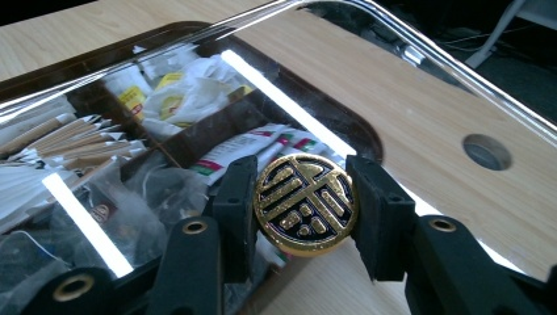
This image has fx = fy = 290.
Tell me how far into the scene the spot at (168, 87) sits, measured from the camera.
9.4 inches
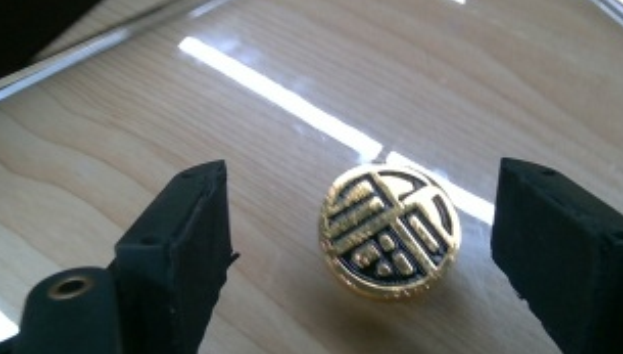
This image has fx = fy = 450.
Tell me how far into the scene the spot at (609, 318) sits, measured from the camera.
2.6 inches
